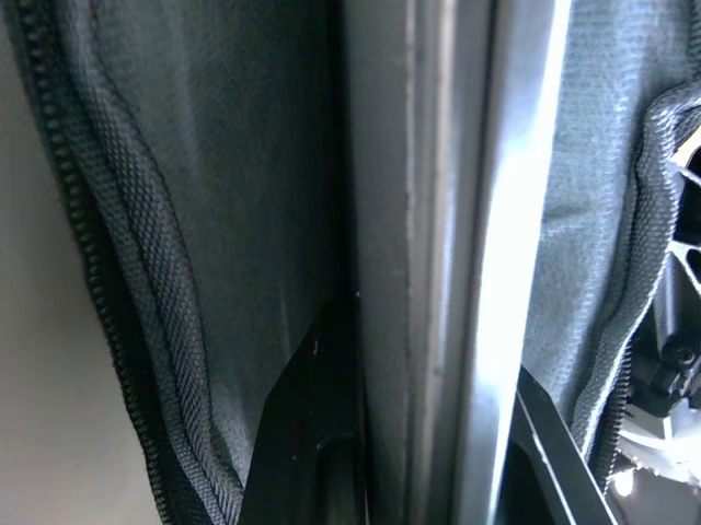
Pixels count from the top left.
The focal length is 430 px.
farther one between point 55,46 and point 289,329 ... point 289,329
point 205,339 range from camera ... 0.08 m
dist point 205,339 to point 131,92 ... 0.04 m
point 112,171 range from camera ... 0.06 m
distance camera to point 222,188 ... 0.07 m
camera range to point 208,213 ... 0.07 m
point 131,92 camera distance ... 0.06 m
